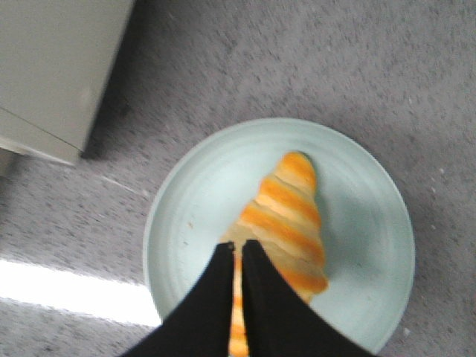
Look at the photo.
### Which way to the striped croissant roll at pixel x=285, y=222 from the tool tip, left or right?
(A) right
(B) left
A

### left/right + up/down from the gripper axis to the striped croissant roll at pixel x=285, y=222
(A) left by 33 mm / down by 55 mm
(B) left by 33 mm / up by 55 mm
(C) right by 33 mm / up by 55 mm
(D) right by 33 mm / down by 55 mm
D

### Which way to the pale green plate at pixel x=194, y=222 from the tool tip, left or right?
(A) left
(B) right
A

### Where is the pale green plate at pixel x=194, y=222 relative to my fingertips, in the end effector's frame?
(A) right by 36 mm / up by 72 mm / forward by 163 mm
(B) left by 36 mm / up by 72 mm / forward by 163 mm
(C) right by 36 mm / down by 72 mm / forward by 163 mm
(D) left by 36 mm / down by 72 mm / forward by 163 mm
D

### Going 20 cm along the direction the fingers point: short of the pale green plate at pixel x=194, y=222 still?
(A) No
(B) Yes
A

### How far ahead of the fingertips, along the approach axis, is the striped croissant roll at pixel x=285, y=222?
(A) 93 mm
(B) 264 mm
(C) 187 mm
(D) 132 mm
D

